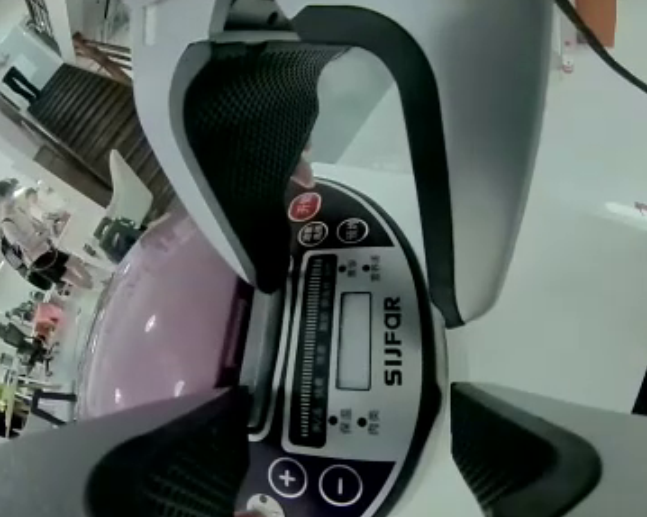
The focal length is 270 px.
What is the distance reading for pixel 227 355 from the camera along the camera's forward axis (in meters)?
0.114

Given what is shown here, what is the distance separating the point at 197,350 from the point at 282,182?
3.44 inches

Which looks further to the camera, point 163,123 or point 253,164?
point 253,164

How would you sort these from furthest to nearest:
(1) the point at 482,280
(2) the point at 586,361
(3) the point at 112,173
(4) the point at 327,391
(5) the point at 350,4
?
(3) the point at 112,173
(2) the point at 586,361
(4) the point at 327,391
(1) the point at 482,280
(5) the point at 350,4

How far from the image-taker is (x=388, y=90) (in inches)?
56.67

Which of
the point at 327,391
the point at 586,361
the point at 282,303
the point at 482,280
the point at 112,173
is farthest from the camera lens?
the point at 112,173

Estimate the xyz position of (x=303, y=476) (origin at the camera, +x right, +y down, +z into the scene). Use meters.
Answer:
(-0.009, 0.082, 0.086)

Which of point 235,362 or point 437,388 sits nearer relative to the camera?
point 437,388

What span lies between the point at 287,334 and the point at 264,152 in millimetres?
80

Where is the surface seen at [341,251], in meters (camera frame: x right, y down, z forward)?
(0.008, -0.003, 0.128)

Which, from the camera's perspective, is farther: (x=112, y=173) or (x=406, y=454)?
(x=112, y=173)

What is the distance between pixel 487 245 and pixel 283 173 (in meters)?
0.093

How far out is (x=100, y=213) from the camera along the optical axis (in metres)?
2.006

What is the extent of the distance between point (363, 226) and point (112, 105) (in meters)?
4.355

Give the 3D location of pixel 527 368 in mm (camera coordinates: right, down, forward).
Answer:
(198, 110, 215)

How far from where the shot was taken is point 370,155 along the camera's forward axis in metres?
1.262

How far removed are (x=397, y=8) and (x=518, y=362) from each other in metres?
0.297

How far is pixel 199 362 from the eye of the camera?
113 mm

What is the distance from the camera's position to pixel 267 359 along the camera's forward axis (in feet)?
0.362

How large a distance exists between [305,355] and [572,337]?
0.269m

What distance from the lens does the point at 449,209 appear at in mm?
66

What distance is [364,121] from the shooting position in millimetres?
1411

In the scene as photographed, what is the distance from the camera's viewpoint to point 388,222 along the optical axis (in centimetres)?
13.1
